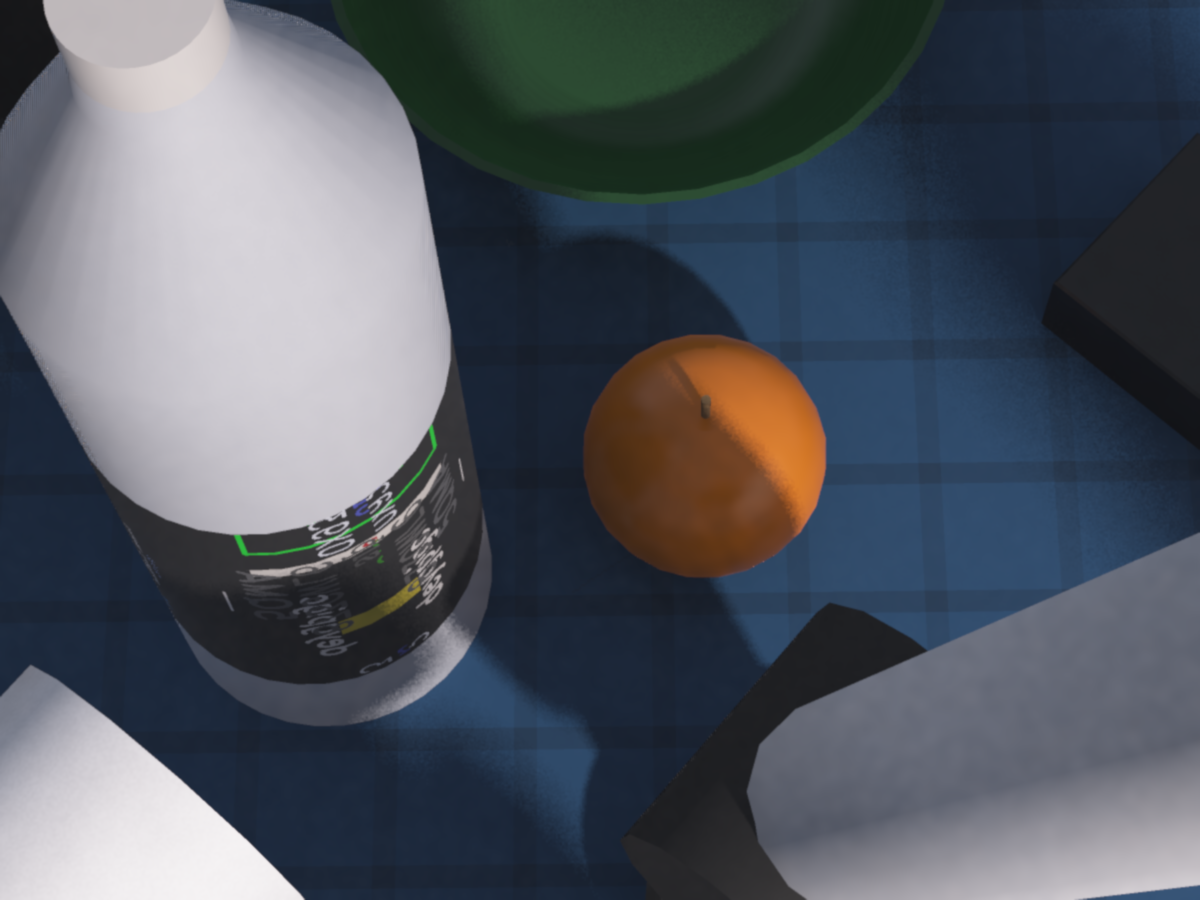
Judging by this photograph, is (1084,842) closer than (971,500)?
Yes

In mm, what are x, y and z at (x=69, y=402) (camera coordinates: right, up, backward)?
(-108, 10, -570)

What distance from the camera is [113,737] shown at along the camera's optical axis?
501 millimetres

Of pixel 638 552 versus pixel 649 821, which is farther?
pixel 638 552

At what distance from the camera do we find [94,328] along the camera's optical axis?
0.531 metres

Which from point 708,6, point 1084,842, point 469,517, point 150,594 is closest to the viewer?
point 1084,842

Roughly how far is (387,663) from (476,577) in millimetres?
36

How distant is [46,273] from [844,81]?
327mm

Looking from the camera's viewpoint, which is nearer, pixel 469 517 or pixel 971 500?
pixel 469 517

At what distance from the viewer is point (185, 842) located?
49.8 cm

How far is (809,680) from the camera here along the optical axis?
60.3cm

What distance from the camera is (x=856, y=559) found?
0.769 m

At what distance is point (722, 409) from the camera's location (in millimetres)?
721

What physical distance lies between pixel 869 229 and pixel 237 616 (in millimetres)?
237

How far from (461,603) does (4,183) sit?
22.5 cm

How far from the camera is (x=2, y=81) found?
0.674m

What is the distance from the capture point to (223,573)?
0.638 m

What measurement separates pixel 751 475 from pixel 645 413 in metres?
0.032

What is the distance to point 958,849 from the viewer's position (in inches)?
18.29

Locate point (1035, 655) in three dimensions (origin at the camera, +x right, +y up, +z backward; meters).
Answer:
(0.065, -0.031, -0.417)

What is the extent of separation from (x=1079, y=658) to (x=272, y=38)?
210mm

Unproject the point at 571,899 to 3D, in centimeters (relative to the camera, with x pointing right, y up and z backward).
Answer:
(-0.8, -11.9, -73.6)

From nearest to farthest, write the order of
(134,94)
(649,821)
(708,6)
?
1. (134,94)
2. (649,821)
3. (708,6)
